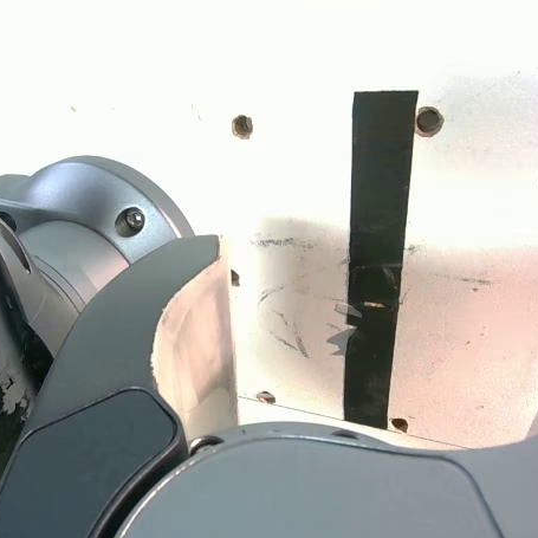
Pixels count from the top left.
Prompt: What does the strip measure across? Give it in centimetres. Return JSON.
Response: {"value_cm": 2.1}

